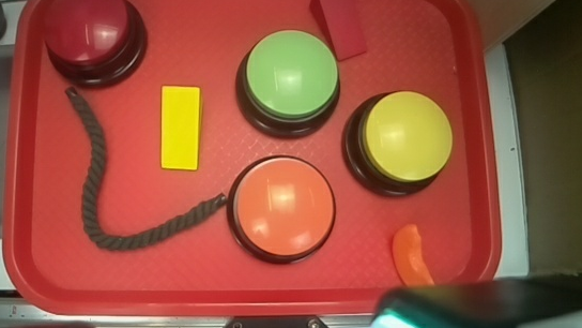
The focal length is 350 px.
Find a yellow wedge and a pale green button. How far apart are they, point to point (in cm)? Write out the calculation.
Yellow wedge: pixel (181, 125), depth ~ 28.3 cm
Pale green button: pixel (289, 75), depth ~ 27.0 cm
Difference across the image ~ 9.3 cm
Depth difference = 28.3 - 27.0 = 1.3 cm
Straight-line distance = sqrt(difference across the image**2 + depth difference**2) = sqrt(9.3**2 + 1.3**2) = 9.4 cm
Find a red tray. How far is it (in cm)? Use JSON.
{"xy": [241, 282], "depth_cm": 28.9}
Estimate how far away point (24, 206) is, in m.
0.285
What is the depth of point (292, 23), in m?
0.308
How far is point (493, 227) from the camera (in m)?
0.285
